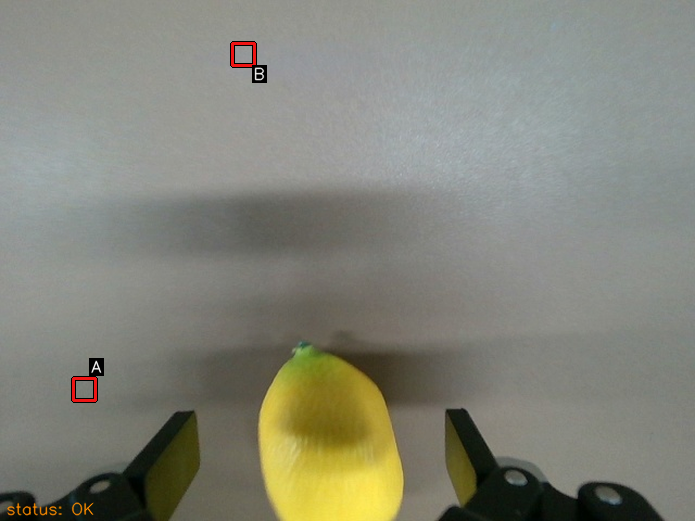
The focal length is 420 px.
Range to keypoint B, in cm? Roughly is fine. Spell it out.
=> nineteen centimetres
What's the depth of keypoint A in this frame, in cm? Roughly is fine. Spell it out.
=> twenty-three centimetres
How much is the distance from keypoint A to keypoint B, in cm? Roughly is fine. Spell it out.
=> twenty centimetres
